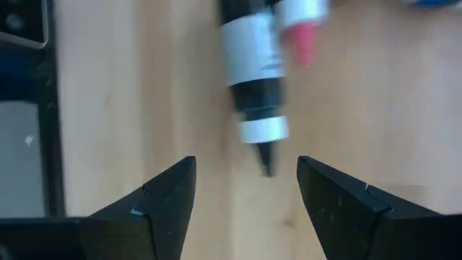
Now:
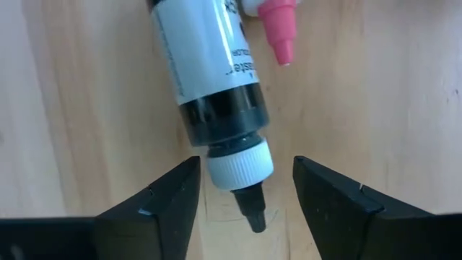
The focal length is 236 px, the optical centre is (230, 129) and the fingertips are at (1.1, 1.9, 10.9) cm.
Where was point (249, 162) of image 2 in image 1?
[268, 127]
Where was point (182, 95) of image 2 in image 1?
[235, 82]
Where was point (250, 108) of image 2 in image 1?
[273, 92]
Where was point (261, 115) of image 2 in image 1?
[280, 98]
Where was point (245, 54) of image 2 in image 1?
[274, 58]
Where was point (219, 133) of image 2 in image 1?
[252, 105]
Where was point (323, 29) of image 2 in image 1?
[334, 44]
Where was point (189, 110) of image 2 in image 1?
[235, 89]
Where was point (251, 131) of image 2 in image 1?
[272, 107]
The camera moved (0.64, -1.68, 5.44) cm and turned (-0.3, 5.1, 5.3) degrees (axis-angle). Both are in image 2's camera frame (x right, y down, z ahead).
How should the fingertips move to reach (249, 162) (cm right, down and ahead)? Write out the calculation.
In image 1: (268, 127)
Lens distortion: small
Without the rotation = (268, 127) rotated by (0.3, -5.1, -5.3) degrees = (246, 123)
Disparity in y = 123 - 162 = -39 px
Pixels from centre = 123 - 129 = -6 px
Depth = (focal length * move down - pixels from centre * move ahead) / disparity = (236 * (-1.68) - (-6) * 5.44) / (-39) = (-396.48 - (-32.64)) / (-39) = -363.84 / (-39) = 9.3 cm
Right of the camera = (x - centre x) * depth / focal length = (249 - 230) * 9.3 / 236 = 0.7 cm
Down from the camera = (y - centre y) * depth / focal length = (162 - 129) * 9.3 / 236 = 1.3 cm
From the fingertips = (right, down, depth) - fingertips = (0.7, 1.3, 9.3) - (1.1, 1.9, 10.9) = (-0.4, -0.6, -1.6) cm
Between the fingers? maybe
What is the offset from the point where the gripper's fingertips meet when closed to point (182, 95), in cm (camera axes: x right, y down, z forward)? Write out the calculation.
In image 1: (235, 82)
Lens distortion: small
Without the rotation = (235, 82) rotated by (0.3, -5.1, -5.3) degrees = (210, 81)
Disparity in x = 210 - 182 = 28 px
Pixels from centre = 210 - 230 = -20 px
Depth = (focal length * move right - pixels from centre * move ahead) / disparity = (236 * 0.64 - (-20) * 5.44) / 28 = (151.04 - (-108.8)) / 28 = 259.84 / 28 = 9.3 cm
Right of the camera = (x - centre x) * depth / focal length = (182 - 230) * 9.3 / 236 = -1.9 cm
Down from the camera = (y - centre y) * depth / focal length = (95 - 129) * 9.3 / 236 = -1.3 cm
From the fingertips = (right, down, depth) - fingertips = (-1.9, -1.3, 9.3) - (1.1, 1.9, 10.9) = (-3.0, -3.2, -1.6) cm
Between the fingers? no
